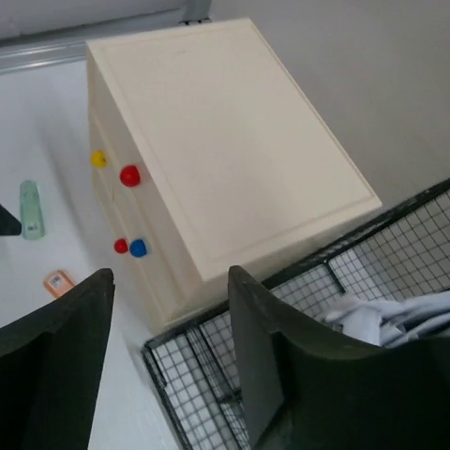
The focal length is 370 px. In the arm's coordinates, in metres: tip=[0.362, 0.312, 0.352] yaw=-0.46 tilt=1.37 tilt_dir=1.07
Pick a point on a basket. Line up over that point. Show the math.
Basket: at (223, 397)
Spot straight below the gripper: (119, 373)
Offset right in the image: about 0.124 m
Offset up in the image: about -0.025 m
Image right, in the arm's axes = (cos(yaw), sin(yaw)) = (cos(-0.46), sin(-0.46)) = (0.896, -0.444)
Image up, in the arm's axes = (-sin(yaw), cos(yaw)) = (0.444, 0.896)
Move = offset right * image right + offset up * image up = 0.124 * (0.896, -0.444) + (-0.025) * (0.444, 0.896) = (0.100, -0.077) m
Goal = tip + move = (0.362, 0.312) + (0.100, -0.077) = (0.462, 0.235) m
Length of the move = sqrt(0.100^2 + (-0.077)^2) = 0.126 m
Lined up before moving (within 0.02 m)? 0.126 >= 0.02, so no
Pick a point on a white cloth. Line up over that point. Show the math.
White cloth: at (407, 314)
Spot straight below the gripper: (119, 373)
Offset right in the image: about 0.178 m
Offset up in the image: about 0.012 m
Image right, in the arm's axes = (cos(yaw), sin(yaw)) = (cos(-0.46), sin(-0.46)) = (0.896, -0.444)
Image up, in the arm's axes = (-sin(yaw), cos(yaw)) = (0.444, 0.896)
Move = offset right * image right + offset up * image up = 0.178 * (0.896, -0.444) + 0.012 * (0.444, 0.896) = (0.165, -0.068) m
Goal = tip + move = (0.362, 0.312) + (0.165, -0.068) = (0.527, 0.244) m
Length of the move = sqrt(0.165^2 + (-0.068)^2) = 0.178 m
Lined up before moving (within 0.02 m)? 0.178 >= 0.02, so no
